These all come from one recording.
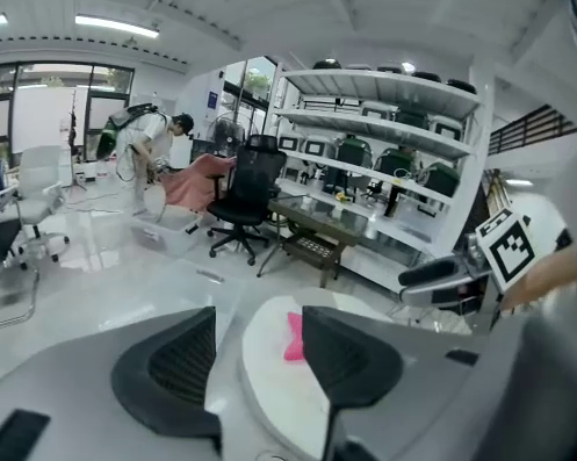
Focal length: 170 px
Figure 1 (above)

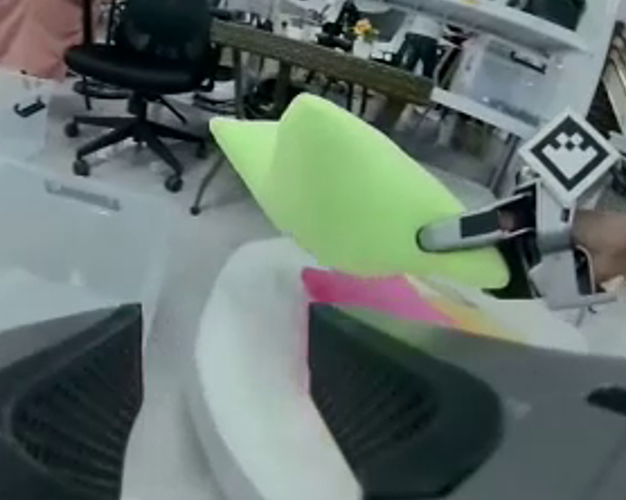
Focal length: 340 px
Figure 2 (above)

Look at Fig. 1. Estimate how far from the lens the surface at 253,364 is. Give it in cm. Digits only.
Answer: 61.6
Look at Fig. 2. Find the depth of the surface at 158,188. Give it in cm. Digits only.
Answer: 121.6
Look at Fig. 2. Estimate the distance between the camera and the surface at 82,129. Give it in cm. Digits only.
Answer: 132.9
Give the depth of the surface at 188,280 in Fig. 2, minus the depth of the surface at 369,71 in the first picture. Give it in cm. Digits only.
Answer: -24.4
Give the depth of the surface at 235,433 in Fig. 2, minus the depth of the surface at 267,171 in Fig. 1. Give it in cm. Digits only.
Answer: -125.7
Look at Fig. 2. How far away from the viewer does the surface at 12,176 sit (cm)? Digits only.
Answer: 53.2
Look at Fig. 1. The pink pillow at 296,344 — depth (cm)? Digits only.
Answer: 70.8
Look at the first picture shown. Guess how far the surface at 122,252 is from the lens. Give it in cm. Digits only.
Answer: 112.0
